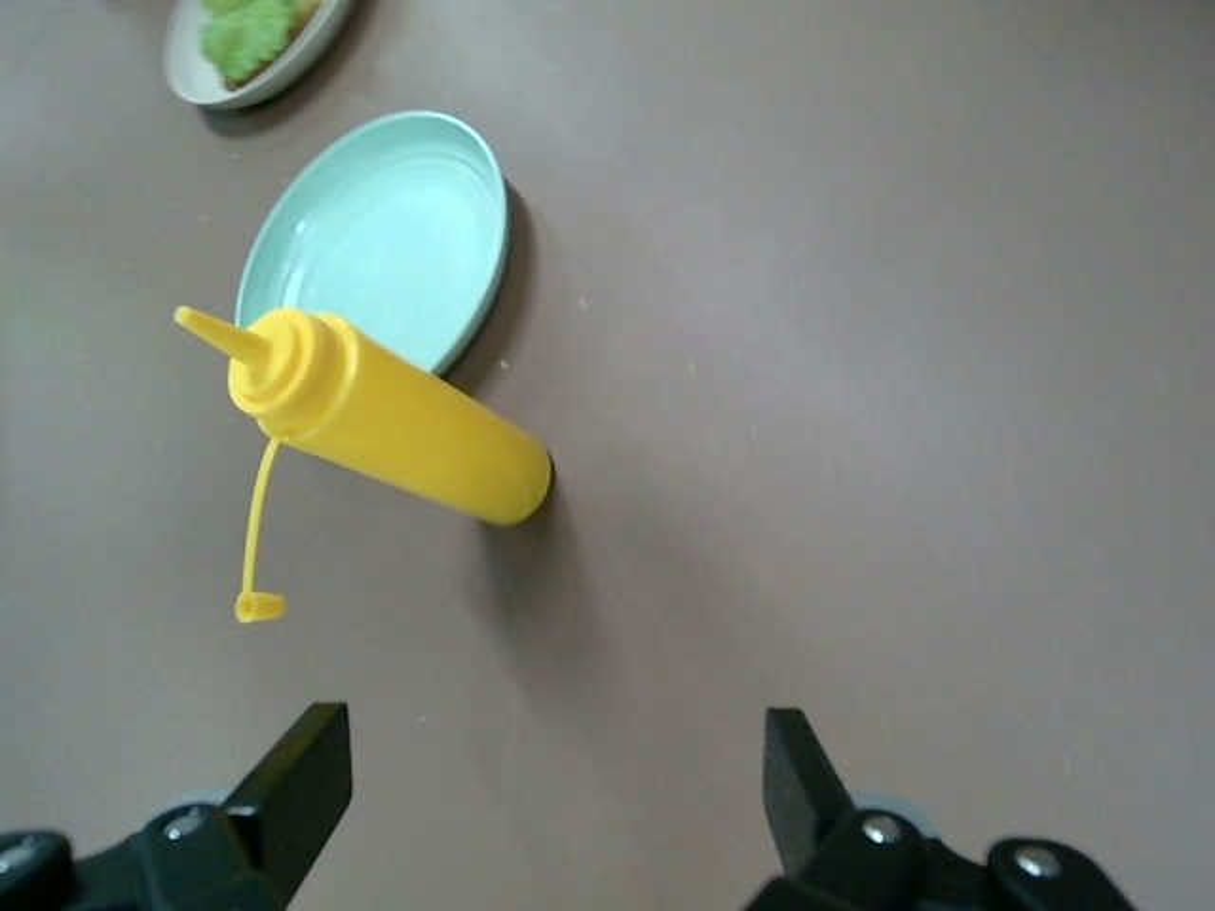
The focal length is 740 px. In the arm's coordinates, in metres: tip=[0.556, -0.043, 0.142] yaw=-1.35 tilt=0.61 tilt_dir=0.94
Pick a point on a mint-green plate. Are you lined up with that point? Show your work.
Mint-green plate: pixel (386, 236)
Going straight down, the gripper lands at: (736, 717)
Offset right in the image ≈ -0.197 m
Offset up in the image ≈ 0.280 m
Image right, in the arm's axes = (cos(yaw), sin(yaw)) = (cos(-1.35), sin(-1.35)) = (0.219, -0.976)
Image up, in the arm's axes = (-sin(yaw), cos(yaw)) = (0.976, 0.219)
Move = offset right × image right + offset up × image up = -0.197 × (0.219, -0.976) + 0.280 × (0.976, 0.219) = (0.230, 0.254) m
Target = tip + move = (0.556, -0.043) + (0.230, 0.254) = (0.786, 0.211) m
Distance to move = √(0.230² + 0.254²) = 0.343 m
Lined up (within 0.02 m)? 0.343 ≥ 0.02, so no
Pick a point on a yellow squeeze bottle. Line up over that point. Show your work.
Yellow squeeze bottle: pixel (327, 393)
Going straight down, the gripper lands at: (736, 717)
Offset right in the image ≈ -0.088 m
Offset up in the image ≈ 0.101 m
Image right, in the arm's axes = (cos(yaw), sin(yaw)) = (cos(-1.35), sin(-1.35)) = (0.219, -0.976)
Image up, in the arm's axes = (-sin(yaw), cos(yaw)) = (0.976, 0.219)
Move = offset right × image right + offset up × image up = -0.088 × (0.219, -0.976) + 0.101 × (0.976, 0.219) = (0.079, 0.108) m
Target = tip + move = (0.556, -0.043) + (0.079, 0.108) = (0.635, 0.065) m
Distance to move = √(0.079² + 0.108²) = 0.134 m
Lined up before moving (within 0.02 m)? 0.134 ≥ 0.02, so no
